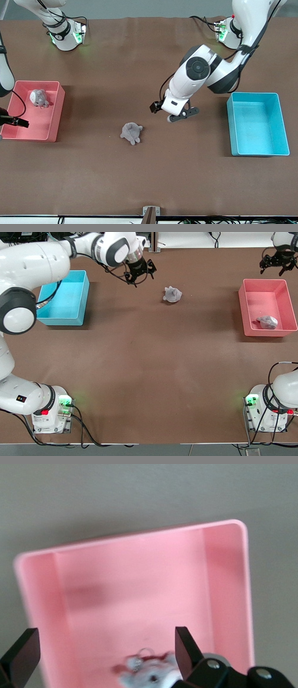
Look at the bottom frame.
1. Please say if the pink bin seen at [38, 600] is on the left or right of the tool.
left
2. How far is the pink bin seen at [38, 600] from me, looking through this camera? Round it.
~27 centimeters
